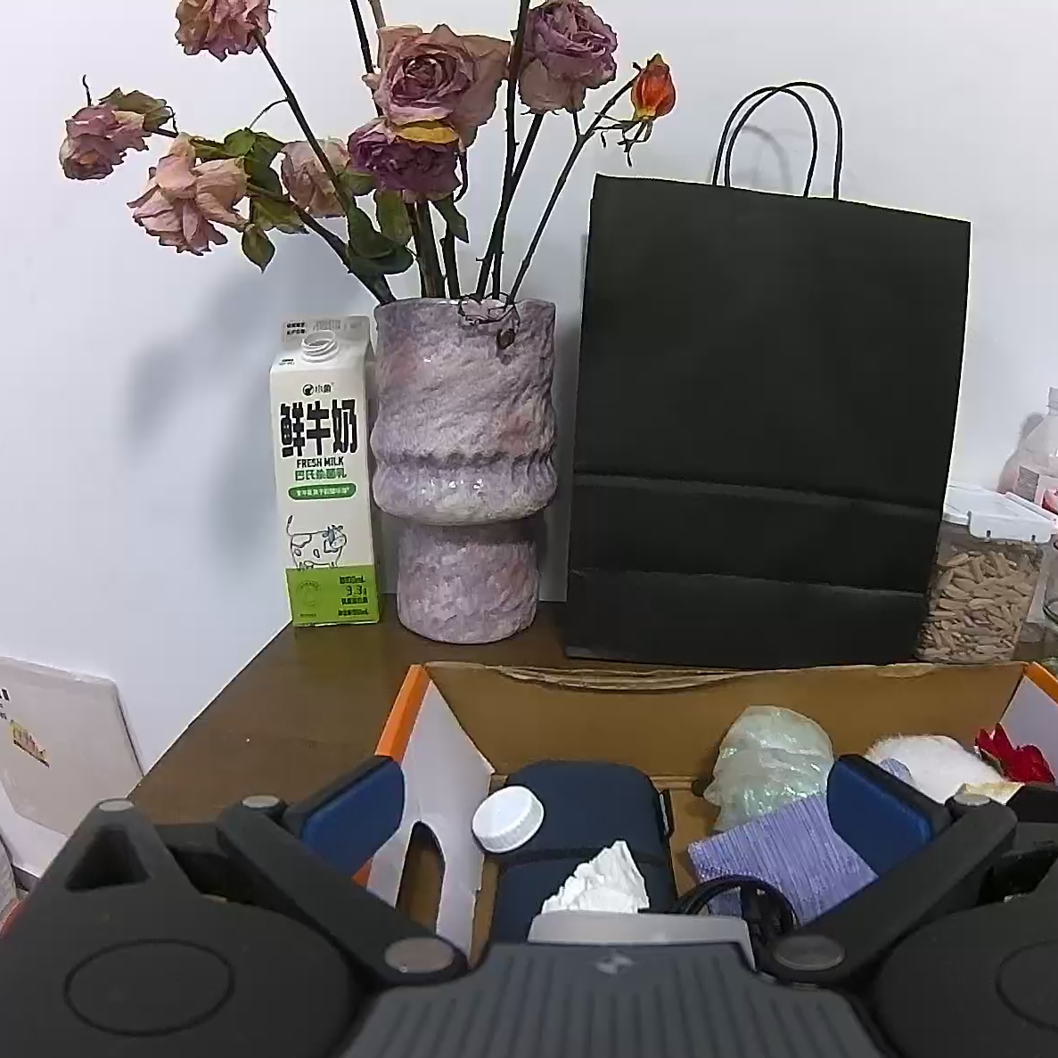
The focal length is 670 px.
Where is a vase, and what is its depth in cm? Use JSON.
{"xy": [466, 428], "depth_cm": 40.3}
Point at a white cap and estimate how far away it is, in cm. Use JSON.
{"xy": [511, 815], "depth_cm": 25.9}
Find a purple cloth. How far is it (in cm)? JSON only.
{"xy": [792, 847], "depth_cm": 25.2}
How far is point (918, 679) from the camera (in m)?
0.320
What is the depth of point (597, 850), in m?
0.249
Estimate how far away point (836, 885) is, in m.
0.237
